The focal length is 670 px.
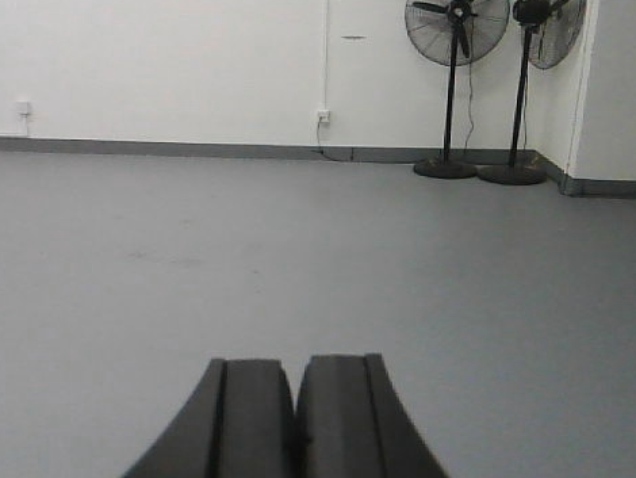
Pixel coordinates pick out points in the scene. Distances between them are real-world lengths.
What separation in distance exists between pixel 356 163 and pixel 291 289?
200.6cm

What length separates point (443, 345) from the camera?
206.8 cm

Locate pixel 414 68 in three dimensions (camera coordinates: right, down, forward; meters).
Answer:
(0.603, -1.068, 4.201)

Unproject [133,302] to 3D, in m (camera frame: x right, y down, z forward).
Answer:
(-0.640, 0.221, 2.298)

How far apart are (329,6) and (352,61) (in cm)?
36.1

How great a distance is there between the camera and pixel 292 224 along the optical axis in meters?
3.140

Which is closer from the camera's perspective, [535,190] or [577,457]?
[577,457]

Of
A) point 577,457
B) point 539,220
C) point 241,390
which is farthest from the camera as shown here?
point 539,220

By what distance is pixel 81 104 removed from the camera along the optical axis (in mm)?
4371

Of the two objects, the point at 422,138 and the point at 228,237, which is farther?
the point at 422,138

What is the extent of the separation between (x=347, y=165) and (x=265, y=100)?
68.0 cm

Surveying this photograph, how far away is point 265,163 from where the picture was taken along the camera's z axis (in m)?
4.254

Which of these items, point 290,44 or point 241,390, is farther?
point 290,44

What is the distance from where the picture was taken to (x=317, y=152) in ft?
14.438

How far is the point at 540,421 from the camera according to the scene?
1717mm

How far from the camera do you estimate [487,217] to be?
328.5 cm

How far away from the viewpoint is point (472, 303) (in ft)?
7.751

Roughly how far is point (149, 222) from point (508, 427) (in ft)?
6.526

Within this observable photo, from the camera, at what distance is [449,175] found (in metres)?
4.000

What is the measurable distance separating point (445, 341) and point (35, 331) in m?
1.289

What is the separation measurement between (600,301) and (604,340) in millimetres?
299

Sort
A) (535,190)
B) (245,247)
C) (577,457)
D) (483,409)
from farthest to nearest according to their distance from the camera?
(535,190) > (245,247) > (483,409) > (577,457)

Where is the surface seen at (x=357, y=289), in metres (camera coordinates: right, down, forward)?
(0.146, 0.184, 2.455)
